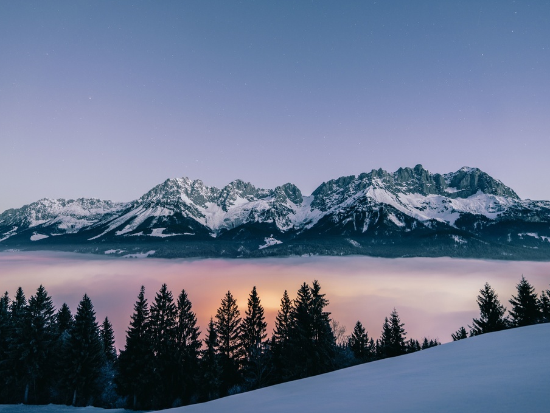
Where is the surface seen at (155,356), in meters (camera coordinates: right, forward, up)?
(-16.73, 41.83, -20.74)

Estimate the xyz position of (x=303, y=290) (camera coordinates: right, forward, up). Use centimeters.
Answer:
(408, 4471, -1222)

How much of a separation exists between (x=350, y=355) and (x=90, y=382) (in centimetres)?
4366

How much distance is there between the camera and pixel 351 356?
58.5 metres

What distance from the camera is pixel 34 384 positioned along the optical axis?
4271 cm

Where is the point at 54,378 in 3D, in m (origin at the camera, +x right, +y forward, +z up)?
(-31.64, 42.53, -24.47)

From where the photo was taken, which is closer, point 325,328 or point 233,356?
point 325,328

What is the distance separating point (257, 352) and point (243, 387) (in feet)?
16.6

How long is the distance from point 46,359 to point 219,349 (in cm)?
2454

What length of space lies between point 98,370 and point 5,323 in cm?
1579

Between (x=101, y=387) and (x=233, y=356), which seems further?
(x=233, y=356)

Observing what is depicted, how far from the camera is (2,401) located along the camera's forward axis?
140 ft

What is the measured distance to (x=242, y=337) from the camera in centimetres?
5177

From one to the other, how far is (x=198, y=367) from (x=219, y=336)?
6776 mm

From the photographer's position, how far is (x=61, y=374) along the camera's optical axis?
129 feet

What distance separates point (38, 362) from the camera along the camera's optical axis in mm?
40723

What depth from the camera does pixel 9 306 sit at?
49.9 metres

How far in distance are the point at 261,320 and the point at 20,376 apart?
3508 centimetres

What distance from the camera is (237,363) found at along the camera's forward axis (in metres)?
50.7

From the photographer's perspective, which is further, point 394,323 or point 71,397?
point 394,323

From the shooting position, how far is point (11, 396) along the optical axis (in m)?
43.7
